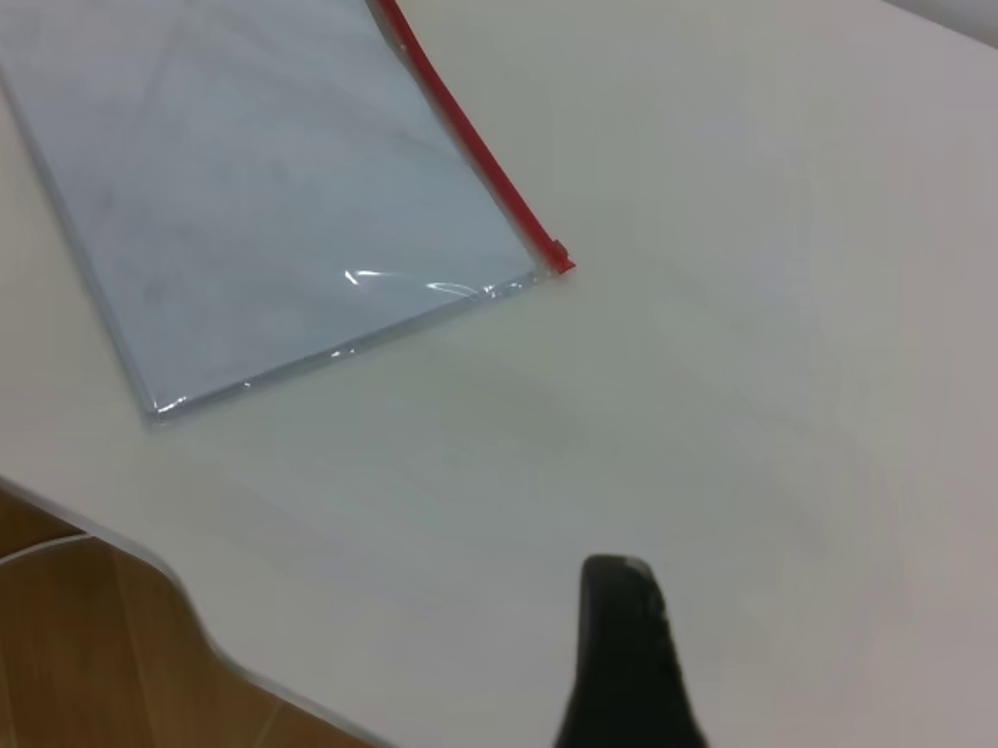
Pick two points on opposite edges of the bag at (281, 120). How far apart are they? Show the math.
Real span ≈ 23.6 cm
Edge pixels: (57, 218), (426, 57)
Apparent span = √((426 - 57)² + (218 - 57)²) = 403 px
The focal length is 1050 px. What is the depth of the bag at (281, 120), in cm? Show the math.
Depth = focal length × real span / apparent span = 1050 × 23.6 / 403 = 61.5 cm
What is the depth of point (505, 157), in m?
0.61
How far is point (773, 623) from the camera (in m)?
0.49
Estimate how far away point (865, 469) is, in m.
0.54
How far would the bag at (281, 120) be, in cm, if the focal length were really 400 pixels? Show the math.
Depth = focal length × real span / apparent span = 400 × 23.6 / 403 = 23.4 cm
